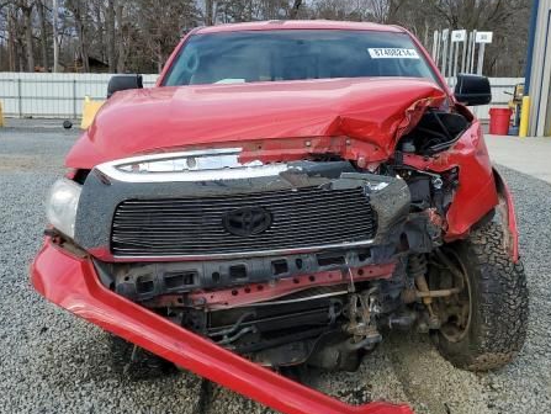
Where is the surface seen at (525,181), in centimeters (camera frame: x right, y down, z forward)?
(382, -39, 843)

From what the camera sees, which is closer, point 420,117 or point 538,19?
point 420,117

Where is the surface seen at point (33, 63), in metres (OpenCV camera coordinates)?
(-21.04, -12.51, 47.34)

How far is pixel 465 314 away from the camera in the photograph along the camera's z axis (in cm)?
278

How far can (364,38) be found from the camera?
373 centimetres

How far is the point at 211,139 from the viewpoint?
2033mm

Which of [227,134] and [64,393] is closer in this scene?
[227,134]

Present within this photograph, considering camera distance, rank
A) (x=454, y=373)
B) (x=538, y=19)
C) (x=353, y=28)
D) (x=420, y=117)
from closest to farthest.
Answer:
(x=420, y=117) < (x=454, y=373) < (x=353, y=28) < (x=538, y=19)

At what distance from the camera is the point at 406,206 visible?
2.11 meters

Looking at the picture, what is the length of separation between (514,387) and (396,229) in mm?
1223

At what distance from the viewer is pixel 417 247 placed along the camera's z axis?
2293 millimetres

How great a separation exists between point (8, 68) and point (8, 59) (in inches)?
41.9

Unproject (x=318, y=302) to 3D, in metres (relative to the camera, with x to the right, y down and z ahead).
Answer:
(0.17, 0.38, 2.25)

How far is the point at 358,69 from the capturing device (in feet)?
11.3

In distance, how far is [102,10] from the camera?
37940mm

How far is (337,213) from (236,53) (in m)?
1.95

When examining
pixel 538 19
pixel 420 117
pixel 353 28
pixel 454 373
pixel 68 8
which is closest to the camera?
pixel 420 117

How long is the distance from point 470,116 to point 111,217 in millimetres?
1754

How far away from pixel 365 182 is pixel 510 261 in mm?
972

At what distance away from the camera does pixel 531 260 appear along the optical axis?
463cm

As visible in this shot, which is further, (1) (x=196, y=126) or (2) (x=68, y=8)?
(2) (x=68, y=8)

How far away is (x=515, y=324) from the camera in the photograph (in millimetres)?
2602

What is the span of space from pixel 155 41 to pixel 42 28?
12.2 metres
